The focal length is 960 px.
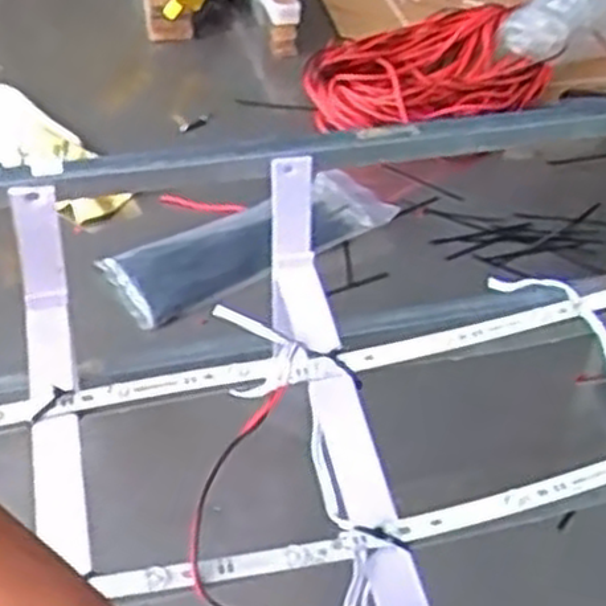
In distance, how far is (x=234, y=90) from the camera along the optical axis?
114.6cm

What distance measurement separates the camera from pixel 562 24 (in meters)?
1.094

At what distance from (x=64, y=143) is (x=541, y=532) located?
2.199 feet

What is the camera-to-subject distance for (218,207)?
94.3cm

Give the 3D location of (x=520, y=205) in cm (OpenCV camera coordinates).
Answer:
(22.5, -10.0, 98.4)

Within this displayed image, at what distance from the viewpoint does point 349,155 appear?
67.6 cm

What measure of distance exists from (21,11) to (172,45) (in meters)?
0.250

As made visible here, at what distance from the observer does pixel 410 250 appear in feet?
2.997

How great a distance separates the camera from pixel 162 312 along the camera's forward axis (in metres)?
0.862

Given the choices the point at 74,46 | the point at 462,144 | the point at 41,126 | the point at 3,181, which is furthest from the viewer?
the point at 74,46

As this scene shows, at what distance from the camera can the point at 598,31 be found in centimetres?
115.0

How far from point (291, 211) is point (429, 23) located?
0.516 m

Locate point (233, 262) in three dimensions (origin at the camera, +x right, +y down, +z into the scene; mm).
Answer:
(-62, -36, 865)

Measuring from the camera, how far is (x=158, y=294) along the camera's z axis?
87.3cm

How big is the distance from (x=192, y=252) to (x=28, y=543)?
1.806 ft

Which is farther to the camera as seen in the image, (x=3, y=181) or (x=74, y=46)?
(x=74, y=46)

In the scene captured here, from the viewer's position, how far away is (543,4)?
1.076 meters

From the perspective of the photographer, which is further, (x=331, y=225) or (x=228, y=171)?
(x=331, y=225)

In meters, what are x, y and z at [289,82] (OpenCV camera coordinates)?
(-0.018, -0.285, 1.235)

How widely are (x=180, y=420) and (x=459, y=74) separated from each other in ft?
1.827

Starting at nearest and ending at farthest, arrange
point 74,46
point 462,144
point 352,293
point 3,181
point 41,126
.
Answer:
point 3,181
point 462,144
point 352,293
point 41,126
point 74,46

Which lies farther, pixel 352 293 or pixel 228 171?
pixel 352 293

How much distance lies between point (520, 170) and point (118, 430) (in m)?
0.528
